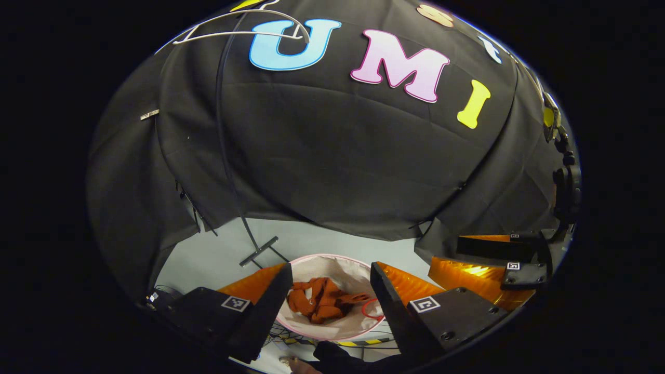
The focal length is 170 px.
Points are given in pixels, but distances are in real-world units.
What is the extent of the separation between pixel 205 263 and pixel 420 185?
1.472 metres

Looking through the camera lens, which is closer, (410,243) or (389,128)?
(389,128)

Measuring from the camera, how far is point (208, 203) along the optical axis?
0.858 meters

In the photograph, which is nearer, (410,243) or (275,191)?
(275,191)

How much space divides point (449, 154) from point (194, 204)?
145.5 centimetres

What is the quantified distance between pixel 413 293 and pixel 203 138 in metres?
0.929

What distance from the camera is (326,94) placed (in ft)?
1.593

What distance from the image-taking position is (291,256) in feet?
3.269

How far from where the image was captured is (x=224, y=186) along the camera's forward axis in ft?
2.750

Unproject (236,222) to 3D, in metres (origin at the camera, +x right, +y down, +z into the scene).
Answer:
(-0.723, 0.275, 1.090)

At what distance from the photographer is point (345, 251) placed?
1.073 m

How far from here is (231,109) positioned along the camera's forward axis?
1.659 feet

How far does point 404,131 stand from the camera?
566 millimetres

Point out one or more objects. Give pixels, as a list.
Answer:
- laundry hamper (358,272)

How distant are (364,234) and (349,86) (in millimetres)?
977

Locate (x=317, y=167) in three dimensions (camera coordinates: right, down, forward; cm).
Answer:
(-6.5, -11.4, 71.1)

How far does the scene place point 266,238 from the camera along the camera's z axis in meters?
1.051

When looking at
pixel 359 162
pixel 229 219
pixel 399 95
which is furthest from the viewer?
pixel 229 219
